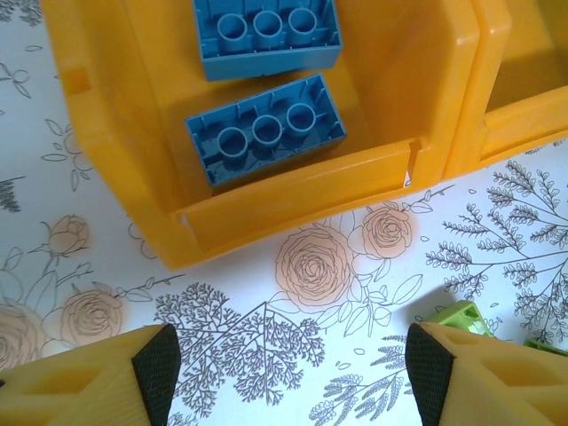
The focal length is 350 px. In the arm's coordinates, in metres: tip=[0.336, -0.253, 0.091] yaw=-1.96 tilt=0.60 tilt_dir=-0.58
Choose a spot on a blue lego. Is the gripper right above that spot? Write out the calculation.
Blue lego: pixel (249, 37)
Going straight down, the gripper lands at: (272, 305)
Offset right in the picture ≈ -0.012 m
Offset up in the picture ≈ 0.121 m
Picture right, in the arm's axes = (cos(yaw), sin(yaw)) = (cos(-1.96), sin(-1.96)) = (-0.379, -0.925)
Picture up, in the arm's axes = (-sin(yaw), cos(yaw)) = (0.925, -0.379)
Move = offset right × picture right + offset up × picture up = -0.012 × (-0.379, -0.925) + 0.121 × (0.925, -0.379) = (0.116, -0.035) m
Target = tip + move = (0.336, -0.253) + (0.116, -0.035) = (0.452, -0.288) m
Length of the move = √(0.116² + (-0.035)²) = 0.121 m
Lined up (within 0.02 m)? 0.121 ≥ 0.02, so no
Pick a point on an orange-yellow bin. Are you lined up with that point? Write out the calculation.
Orange-yellow bin: pixel (405, 74)
Going straight down, the gripper lands at: (272, 305)
Offset right in the picture ≈ 0.050 m
Offset up in the picture ≈ 0.093 m
Picture right, in the arm's axes = (cos(yaw), sin(yaw)) = (cos(-1.96), sin(-1.96)) = (-0.379, -0.925)
Picture up, in the arm's axes = (-sin(yaw), cos(yaw)) = (0.925, -0.379)
Move = offset right × picture right + offset up × picture up = 0.050 × (-0.379, -0.925) + 0.093 × (0.925, -0.379) = (0.067, -0.081) m
Target = tip + move = (0.336, -0.253) + (0.067, -0.081) = (0.403, -0.334) m
Length of the move = √(0.067² + (-0.081)²) = 0.105 m
Lined up (within 0.02 m)? 0.105 ≥ 0.02, so no
